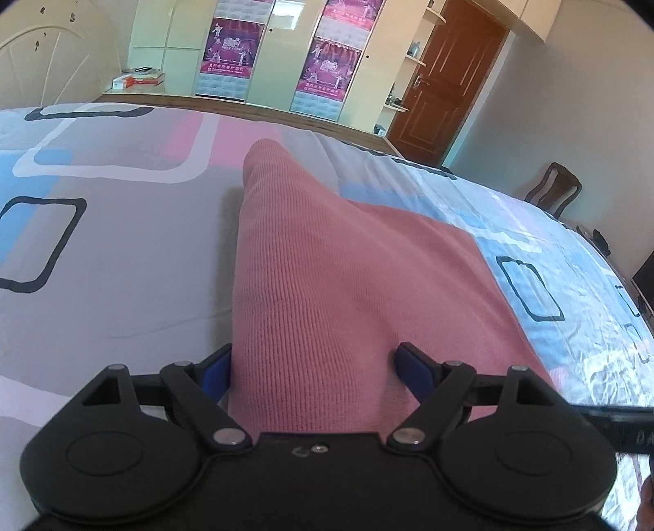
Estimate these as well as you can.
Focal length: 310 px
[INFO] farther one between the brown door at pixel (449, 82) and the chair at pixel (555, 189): the brown door
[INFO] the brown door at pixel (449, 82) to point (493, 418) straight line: 3480 mm
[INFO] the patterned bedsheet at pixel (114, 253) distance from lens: 173 mm
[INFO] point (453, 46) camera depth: 2173 mm
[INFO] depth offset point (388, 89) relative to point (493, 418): 2069 mm
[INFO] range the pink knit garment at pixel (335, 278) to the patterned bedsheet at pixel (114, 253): 152 mm
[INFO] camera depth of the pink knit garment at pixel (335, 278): 155 mm
